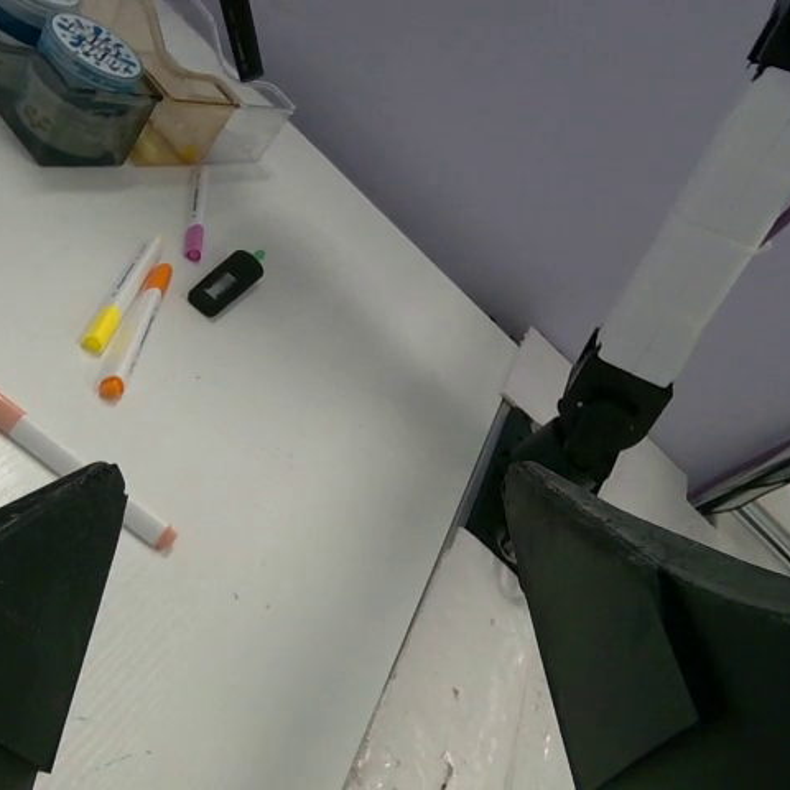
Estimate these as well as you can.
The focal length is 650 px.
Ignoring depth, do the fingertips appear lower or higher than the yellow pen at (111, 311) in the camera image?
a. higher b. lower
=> b
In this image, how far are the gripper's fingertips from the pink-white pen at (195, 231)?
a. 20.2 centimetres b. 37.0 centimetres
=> b
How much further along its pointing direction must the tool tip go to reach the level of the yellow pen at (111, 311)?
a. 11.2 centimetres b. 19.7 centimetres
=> b
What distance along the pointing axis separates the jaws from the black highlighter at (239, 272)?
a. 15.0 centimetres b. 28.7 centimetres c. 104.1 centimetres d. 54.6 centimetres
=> b
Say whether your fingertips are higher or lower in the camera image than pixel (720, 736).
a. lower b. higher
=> b
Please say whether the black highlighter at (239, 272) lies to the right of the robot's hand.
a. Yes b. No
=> b
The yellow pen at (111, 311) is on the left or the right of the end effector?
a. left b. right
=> a
